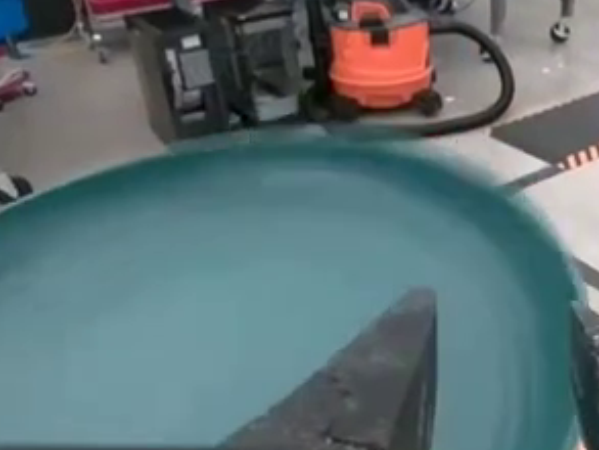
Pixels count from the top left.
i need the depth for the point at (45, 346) 22.2 cm
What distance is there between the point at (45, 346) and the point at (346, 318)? 9.2 cm
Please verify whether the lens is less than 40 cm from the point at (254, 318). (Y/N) Y
